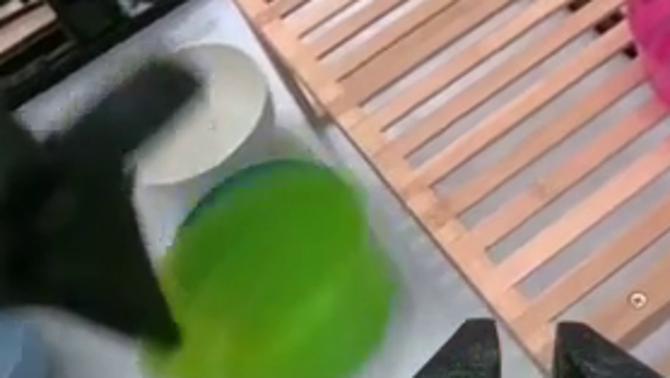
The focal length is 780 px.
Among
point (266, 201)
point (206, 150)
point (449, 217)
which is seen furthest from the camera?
point (206, 150)

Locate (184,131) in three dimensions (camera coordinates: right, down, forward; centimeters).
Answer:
(-13.9, -5.4, 77.6)

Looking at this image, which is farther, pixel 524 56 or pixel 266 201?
pixel 266 201

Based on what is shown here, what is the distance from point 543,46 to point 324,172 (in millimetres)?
222

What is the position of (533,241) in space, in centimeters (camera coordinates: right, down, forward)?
(10.6, 2.8, 40.2)

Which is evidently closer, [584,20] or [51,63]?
[584,20]

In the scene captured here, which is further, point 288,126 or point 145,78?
point 288,126

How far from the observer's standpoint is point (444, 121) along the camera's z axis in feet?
1.541

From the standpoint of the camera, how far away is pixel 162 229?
0.748 m

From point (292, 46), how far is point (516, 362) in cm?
27.5

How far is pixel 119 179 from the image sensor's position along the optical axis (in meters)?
0.324

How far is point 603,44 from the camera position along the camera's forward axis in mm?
456

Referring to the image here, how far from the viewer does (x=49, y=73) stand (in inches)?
36.66

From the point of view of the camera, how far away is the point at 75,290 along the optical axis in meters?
0.347

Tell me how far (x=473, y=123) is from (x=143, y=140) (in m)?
0.357

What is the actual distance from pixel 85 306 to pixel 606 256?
24.6 centimetres

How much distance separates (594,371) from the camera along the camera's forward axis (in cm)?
8.2

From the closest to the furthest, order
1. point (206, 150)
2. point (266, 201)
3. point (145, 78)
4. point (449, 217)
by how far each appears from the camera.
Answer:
point (145, 78), point (449, 217), point (266, 201), point (206, 150)

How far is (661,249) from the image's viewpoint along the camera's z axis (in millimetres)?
426

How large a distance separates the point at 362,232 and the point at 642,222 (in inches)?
9.49

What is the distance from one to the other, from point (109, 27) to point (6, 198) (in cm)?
65.2

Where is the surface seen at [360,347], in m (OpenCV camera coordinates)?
(0.021, 0.118, 0.576)

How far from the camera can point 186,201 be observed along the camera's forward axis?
685 millimetres
